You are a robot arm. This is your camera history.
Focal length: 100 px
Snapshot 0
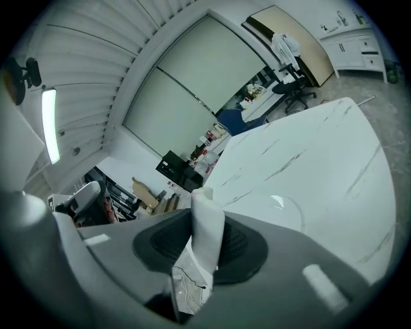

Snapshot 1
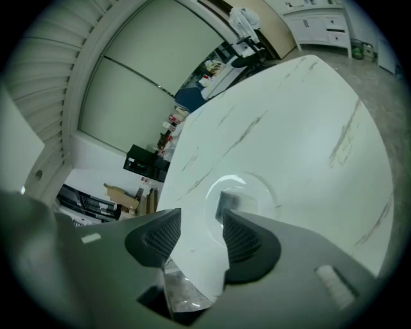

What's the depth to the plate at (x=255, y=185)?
17 cm
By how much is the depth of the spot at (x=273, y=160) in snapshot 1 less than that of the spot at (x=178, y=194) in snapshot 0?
241 cm
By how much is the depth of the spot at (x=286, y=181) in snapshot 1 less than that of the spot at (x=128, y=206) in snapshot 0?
471 cm
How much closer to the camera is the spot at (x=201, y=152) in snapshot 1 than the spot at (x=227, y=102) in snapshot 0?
179 cm
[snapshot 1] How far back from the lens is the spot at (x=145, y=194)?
306 cm
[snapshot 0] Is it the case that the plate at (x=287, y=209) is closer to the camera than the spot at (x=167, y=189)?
yes
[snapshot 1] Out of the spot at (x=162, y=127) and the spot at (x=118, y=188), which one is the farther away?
the spot at (x=118, y=188)
